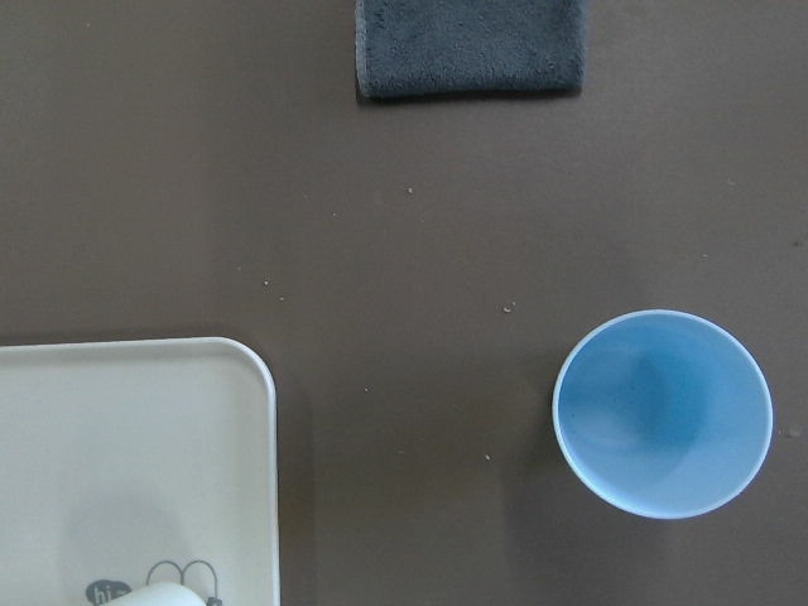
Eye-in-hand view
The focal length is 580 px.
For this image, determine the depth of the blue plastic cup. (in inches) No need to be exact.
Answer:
11
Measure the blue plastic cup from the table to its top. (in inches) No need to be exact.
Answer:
3
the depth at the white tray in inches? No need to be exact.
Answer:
13
